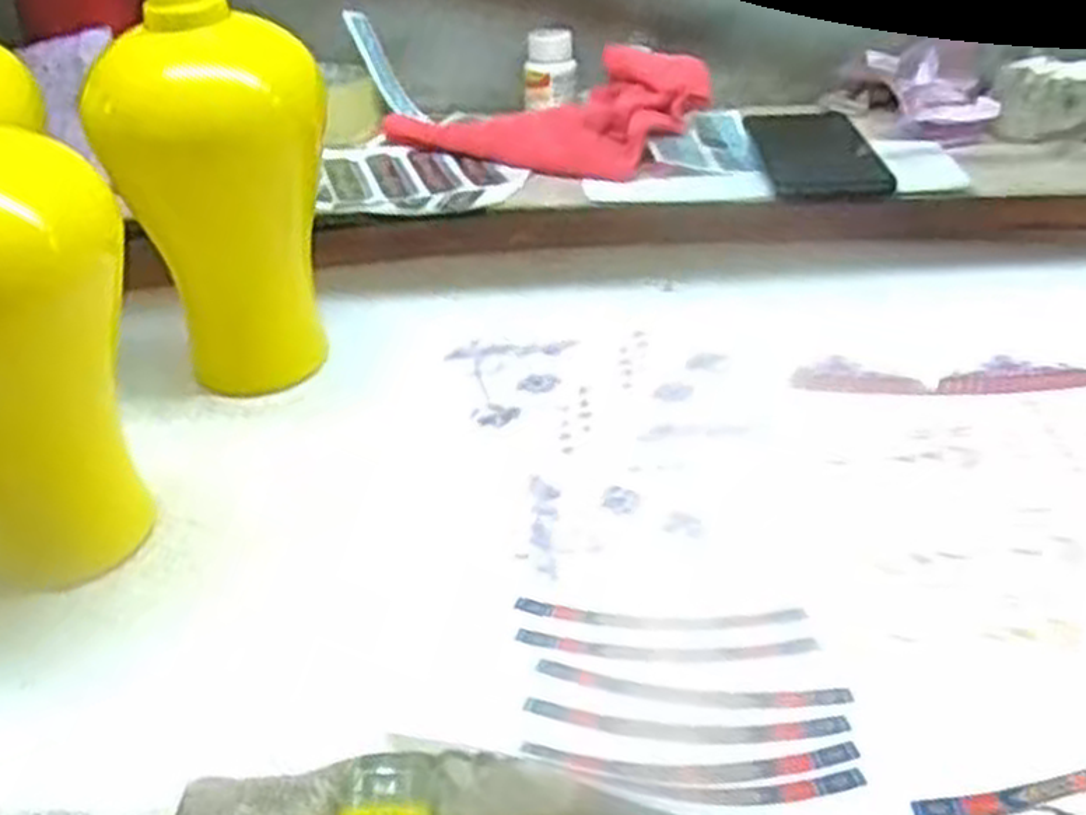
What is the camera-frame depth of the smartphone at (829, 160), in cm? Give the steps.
Opposite edges: (743, 118), (896, 189)
Physical size parallel to the image plane ≈ 11.5 cm
Size in pixels = √((896 - 743)² + (189 - 118)²) = 169 px
Focal length ≈ 1120 px
Depth = focal length × physical size / size in pixels = 1120 × 11.5 / 169 = 76.2 cm
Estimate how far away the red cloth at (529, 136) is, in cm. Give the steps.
Opposite edges: (415, 147), (698, 57)
Physical size parallel to the image plane ≈ 20.9 cm
Size in pixels = √((698 - 415)² + (147 - 57)²) = 297 px
Depth = focal length × physical size / size in pixels = 1120 × 20.9 / 297 = 78.8 cm
